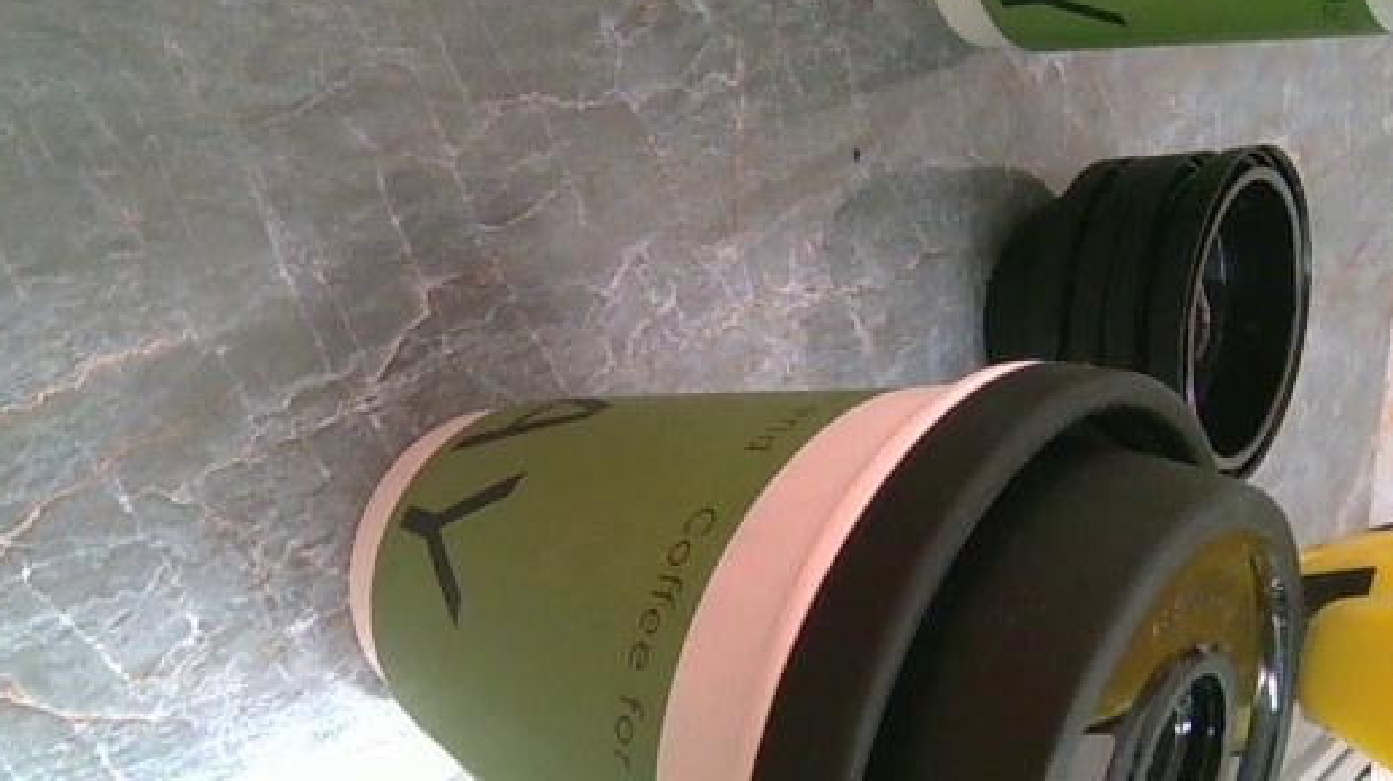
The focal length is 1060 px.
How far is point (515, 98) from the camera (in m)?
0.19
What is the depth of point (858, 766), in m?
0.09
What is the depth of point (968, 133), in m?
0.28
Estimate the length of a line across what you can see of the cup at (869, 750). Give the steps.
True span ≈ 10.2 cm
Endpoints: (480, 780), (1281, 719)
Span in pixels = √((1281 - 480)² + (780 - 719)²) = 803 px
